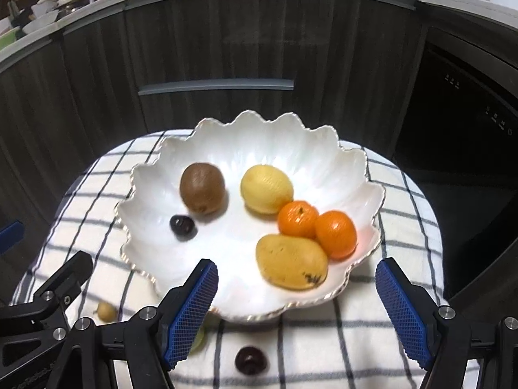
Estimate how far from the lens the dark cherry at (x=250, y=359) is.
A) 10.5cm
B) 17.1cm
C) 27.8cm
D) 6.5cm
B) 17.1cm
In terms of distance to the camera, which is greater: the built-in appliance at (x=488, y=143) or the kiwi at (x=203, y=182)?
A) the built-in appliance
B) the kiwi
A) the built-in appliance
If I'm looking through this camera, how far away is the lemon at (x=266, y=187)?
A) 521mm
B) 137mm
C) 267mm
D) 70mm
C) 267mm
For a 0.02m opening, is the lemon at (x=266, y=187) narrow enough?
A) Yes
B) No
B) No
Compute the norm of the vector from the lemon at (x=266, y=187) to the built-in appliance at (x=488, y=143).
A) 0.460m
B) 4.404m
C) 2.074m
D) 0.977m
A) 0.460m
